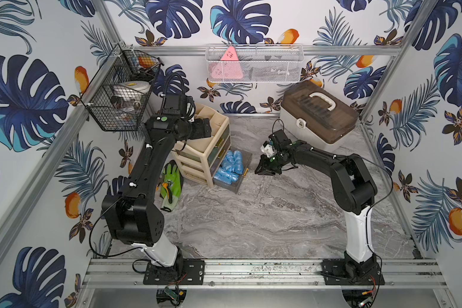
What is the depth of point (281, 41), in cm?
94.5
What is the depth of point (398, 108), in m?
0.996
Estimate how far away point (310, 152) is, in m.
0.681
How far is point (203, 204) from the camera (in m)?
0.920
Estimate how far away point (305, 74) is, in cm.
108.8
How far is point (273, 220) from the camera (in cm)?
87.7
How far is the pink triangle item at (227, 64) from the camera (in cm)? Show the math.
True size ~ 11.9 cm
Edge pixels: (227, 49), (227, 79)
Size in pixels = 79 - 49 = 30 px
Focal length ~ 220 px
Distance from the camera = focal length * true size / size in pixels = 220 * 11.9 / 30 = 87.3 cm
